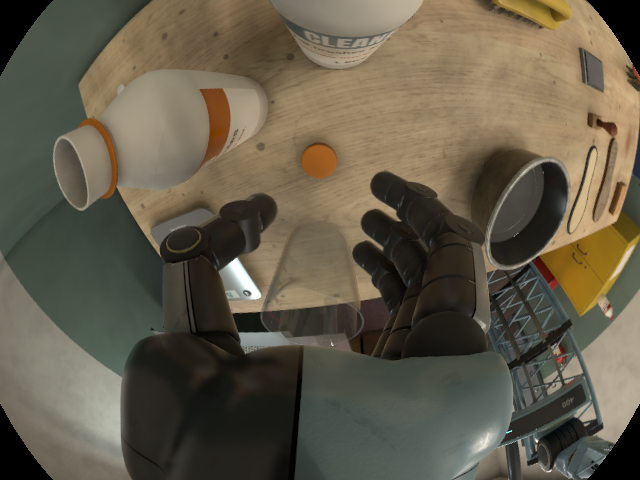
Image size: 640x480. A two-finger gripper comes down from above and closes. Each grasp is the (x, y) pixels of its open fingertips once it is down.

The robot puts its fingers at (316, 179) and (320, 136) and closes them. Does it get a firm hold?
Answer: Yes

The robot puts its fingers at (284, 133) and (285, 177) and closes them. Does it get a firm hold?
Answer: No

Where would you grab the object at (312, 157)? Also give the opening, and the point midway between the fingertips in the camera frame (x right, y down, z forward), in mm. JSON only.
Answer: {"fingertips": [[294, 155], [343, 162]], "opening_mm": 64, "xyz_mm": [-1, -102, 260]}

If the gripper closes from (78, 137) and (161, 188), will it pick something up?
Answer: Yes

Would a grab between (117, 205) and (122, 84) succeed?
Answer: Yes

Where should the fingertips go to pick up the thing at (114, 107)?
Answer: [[107, 95], [141, 190]]

